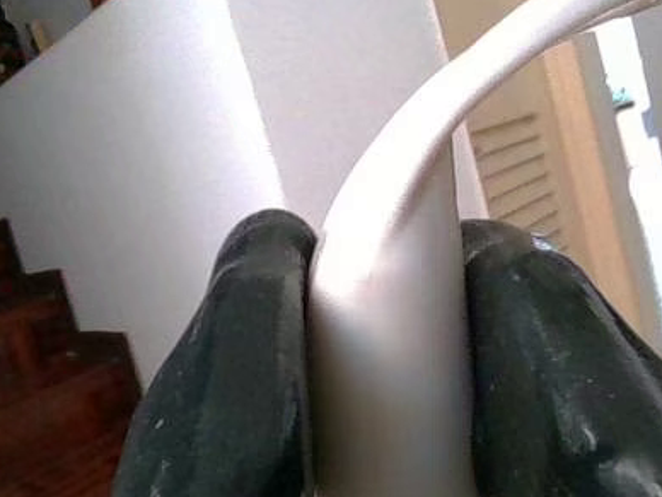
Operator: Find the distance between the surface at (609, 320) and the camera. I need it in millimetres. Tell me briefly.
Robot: About 67 millimeters from the camera.
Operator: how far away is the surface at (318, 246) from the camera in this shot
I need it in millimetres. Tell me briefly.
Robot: Its depth is about 77 millimeters.
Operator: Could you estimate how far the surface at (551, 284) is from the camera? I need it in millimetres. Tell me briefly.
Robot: Approximately 70 millimeters.
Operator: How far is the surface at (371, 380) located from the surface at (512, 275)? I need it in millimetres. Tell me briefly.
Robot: Around 18 millimeters, point to point.
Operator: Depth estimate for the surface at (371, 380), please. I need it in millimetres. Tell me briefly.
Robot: Estimated at 73 millimeters.
